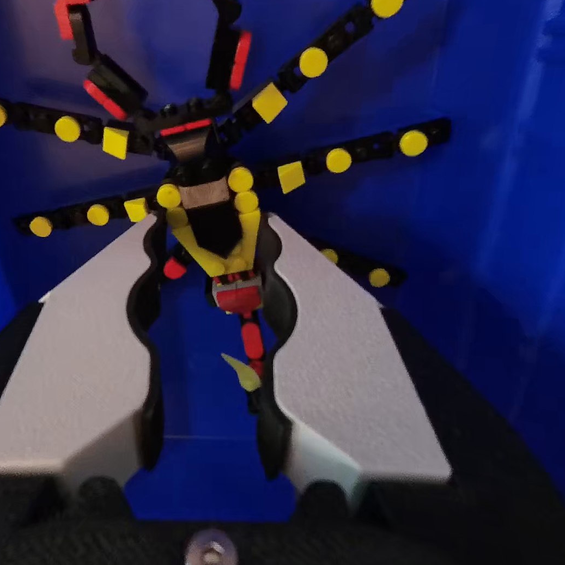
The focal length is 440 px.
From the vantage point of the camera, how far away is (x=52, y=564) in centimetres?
4.8

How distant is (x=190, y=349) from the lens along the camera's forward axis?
21.9cm

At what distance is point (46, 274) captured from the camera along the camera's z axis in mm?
190

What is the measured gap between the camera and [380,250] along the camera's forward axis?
193 millimetres

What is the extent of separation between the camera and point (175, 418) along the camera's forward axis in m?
0.24

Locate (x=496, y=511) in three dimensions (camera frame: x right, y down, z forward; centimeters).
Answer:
(2.7, 3.0, 6.6)

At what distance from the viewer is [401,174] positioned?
176 millimetres

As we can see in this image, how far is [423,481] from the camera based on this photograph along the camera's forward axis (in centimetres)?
6.8

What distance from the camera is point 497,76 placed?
0.421 ft

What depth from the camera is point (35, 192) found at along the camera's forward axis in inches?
6.68
